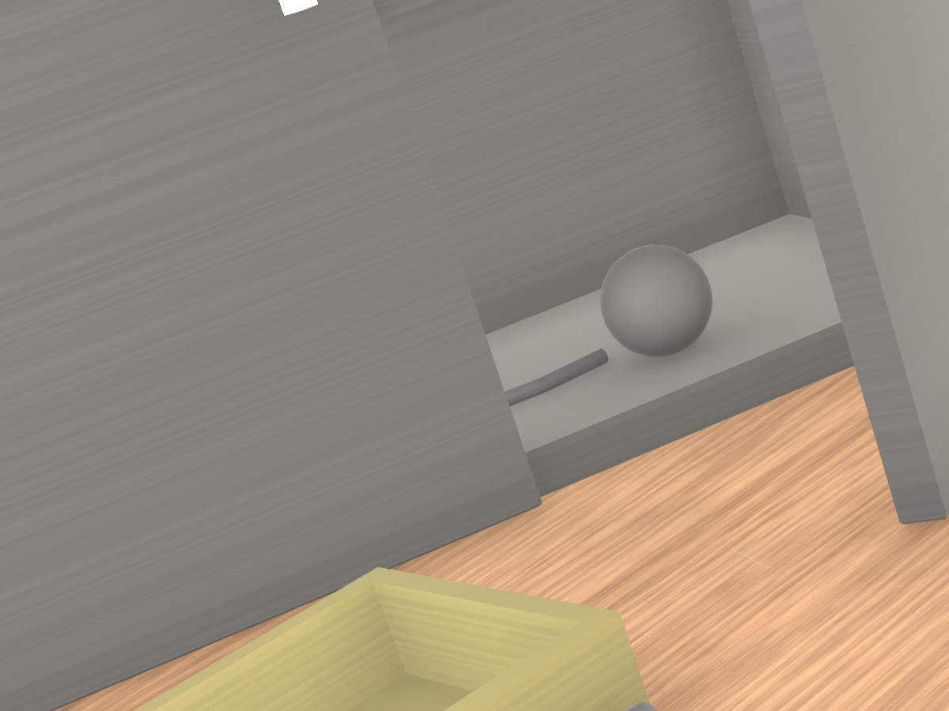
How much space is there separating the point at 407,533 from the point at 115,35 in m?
0.193

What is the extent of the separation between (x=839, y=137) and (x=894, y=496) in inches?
4.21

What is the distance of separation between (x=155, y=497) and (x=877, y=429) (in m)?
0.237

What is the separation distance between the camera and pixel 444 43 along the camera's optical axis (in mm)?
847

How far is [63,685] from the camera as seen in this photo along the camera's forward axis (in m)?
0.642

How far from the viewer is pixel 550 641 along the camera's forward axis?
485 mm

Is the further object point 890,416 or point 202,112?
point 202,112

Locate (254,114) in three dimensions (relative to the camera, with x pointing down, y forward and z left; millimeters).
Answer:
(-78, 630, 71)

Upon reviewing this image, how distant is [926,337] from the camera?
56.7cm

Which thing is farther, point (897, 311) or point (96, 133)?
point (96, 133)

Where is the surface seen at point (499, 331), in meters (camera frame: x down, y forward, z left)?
(-0.011, 0.870, -0.011)

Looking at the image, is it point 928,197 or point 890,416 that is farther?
point 928,197

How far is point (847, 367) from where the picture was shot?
0.721 m

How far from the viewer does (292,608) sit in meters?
0.660

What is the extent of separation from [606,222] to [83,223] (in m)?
0.318

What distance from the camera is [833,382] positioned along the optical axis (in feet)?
2.333

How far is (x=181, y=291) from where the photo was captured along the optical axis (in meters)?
0.633

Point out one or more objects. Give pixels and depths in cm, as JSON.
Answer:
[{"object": "ball", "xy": [655, 300], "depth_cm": 72.4}]
